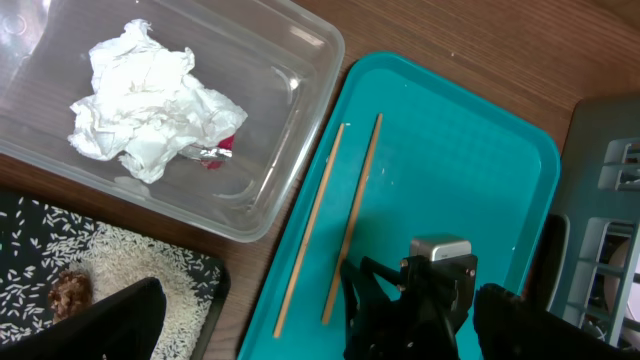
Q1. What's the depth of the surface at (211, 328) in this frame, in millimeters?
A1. Approx. 323 mm.

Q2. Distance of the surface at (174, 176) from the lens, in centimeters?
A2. Approx. 32.4 cm.

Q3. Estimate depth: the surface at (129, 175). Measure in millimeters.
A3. Approx. 281 mm.

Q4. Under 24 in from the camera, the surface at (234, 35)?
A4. Yep.

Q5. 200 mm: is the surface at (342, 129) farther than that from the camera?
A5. Yep.

